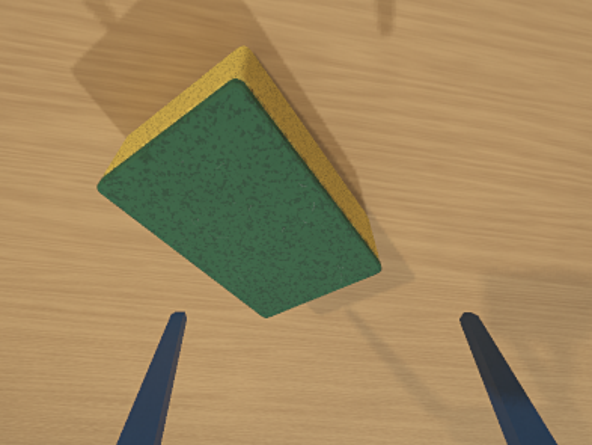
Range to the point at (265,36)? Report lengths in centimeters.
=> Somewhere near 14.4 centimeters.
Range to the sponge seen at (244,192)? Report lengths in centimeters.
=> Somewhere near 14.4 centimeters.
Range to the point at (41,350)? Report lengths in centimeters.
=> Somewhere near 30.0 centimeters.
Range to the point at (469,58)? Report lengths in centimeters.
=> Somewhere near 15.3 centimeters.
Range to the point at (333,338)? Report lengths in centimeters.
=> Somewhere near 29.9 centimeters.
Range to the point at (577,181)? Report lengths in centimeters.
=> Somewhere near 19.8 centimeters.
